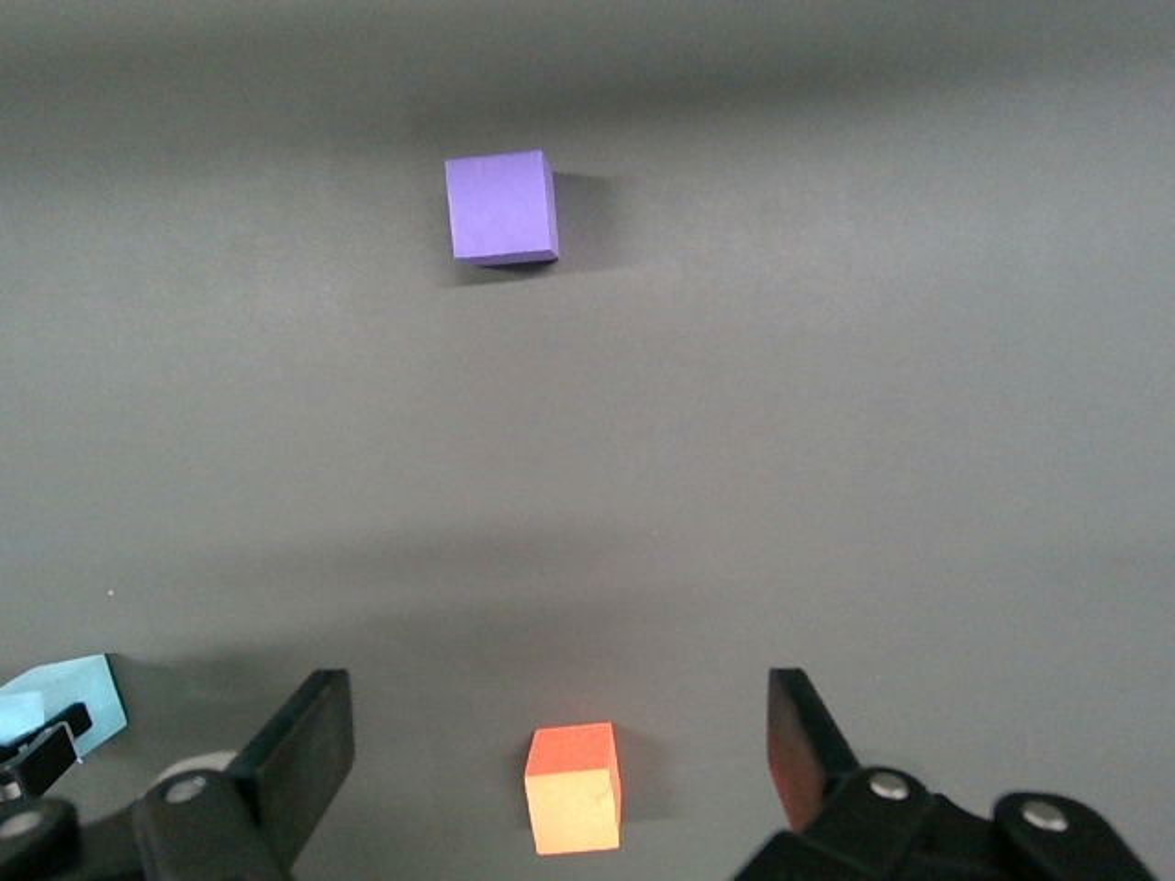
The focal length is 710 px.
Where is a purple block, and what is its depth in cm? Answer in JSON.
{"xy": [500, 193], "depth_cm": 43.7}
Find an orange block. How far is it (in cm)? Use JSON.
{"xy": [573, 775], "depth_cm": 49.4}
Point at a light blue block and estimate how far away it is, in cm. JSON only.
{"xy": [46, 689], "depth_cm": 50.8}
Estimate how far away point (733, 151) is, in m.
0.479
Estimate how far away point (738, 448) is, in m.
0.510
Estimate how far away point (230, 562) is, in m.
0.545
